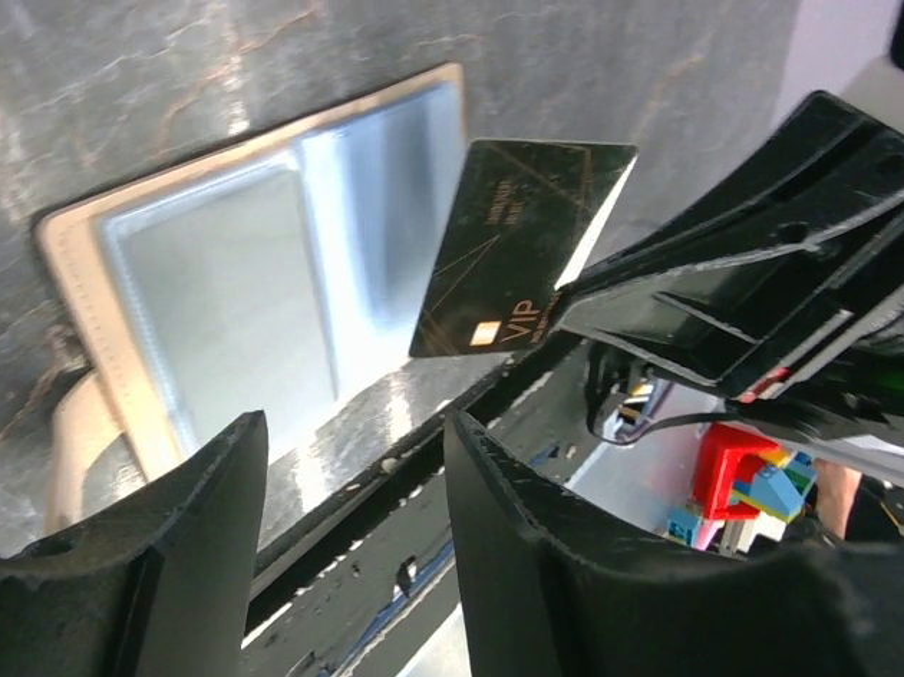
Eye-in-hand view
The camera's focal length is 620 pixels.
1. Estimate how much forward motion is left before the fingertips draw even with the holder at (218, 309).
A. 7.0 cm
B. 3.8 cm
B.
2. Lateral offset direction of the holder at (218, 309) relative to the TCP: left or right?
A. right
B. left
B.
